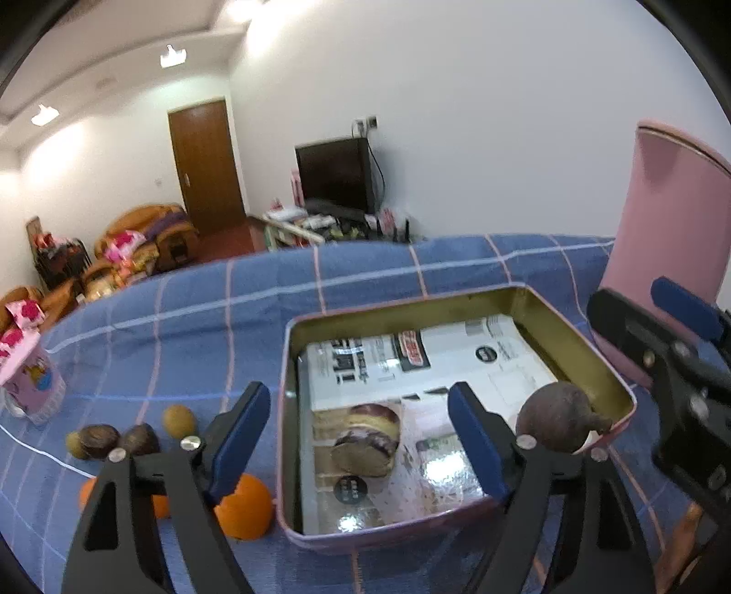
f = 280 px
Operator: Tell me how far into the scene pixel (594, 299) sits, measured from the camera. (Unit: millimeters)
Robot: 81 mm
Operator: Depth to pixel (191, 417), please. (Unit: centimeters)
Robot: 16.9 cm
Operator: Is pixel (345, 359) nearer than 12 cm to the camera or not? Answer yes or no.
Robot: no
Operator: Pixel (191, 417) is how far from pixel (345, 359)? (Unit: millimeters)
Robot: 129 mm
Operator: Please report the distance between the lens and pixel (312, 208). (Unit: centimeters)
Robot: 189.8 cm
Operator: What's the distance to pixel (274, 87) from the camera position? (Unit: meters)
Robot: 1.947 m
